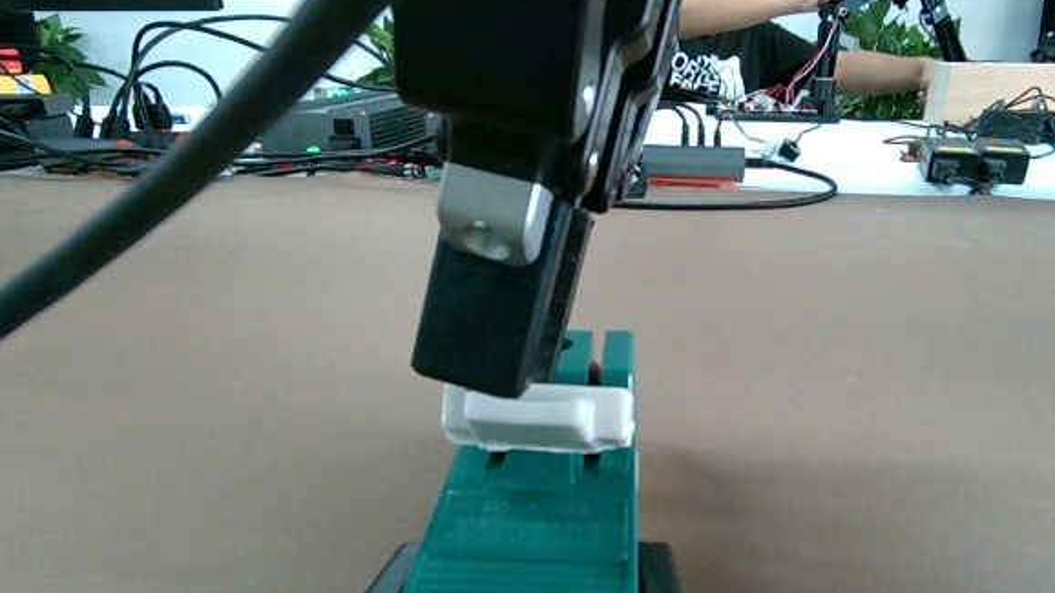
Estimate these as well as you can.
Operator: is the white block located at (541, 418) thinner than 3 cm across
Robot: Yes
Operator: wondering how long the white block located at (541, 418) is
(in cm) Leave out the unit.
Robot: 4.0
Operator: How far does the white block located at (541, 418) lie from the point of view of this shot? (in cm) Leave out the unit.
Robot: 14.2
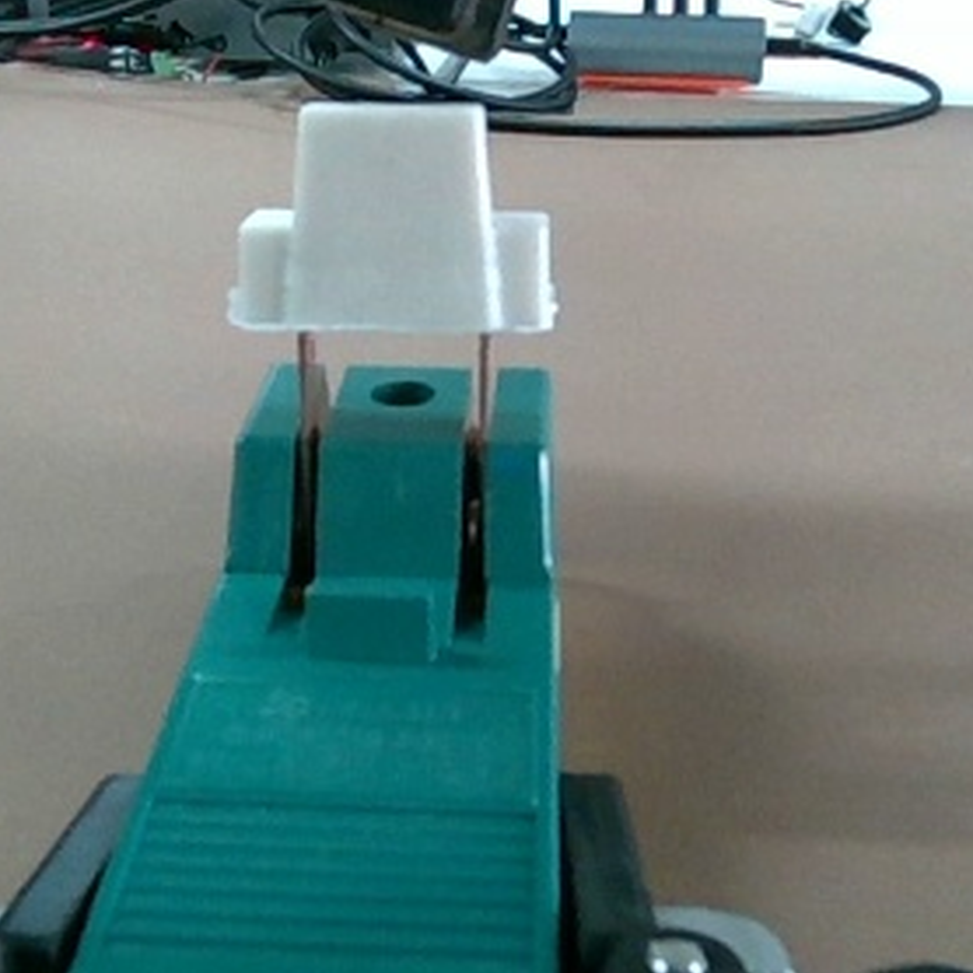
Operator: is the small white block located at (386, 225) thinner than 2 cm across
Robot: No
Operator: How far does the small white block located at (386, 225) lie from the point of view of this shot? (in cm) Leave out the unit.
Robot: 17.0
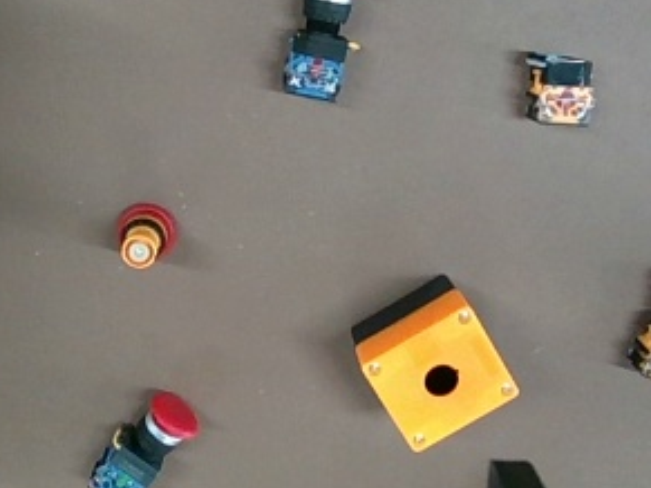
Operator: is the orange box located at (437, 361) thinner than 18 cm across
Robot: Yes
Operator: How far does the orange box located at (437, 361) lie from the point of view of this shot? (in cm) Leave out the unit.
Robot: 53.8
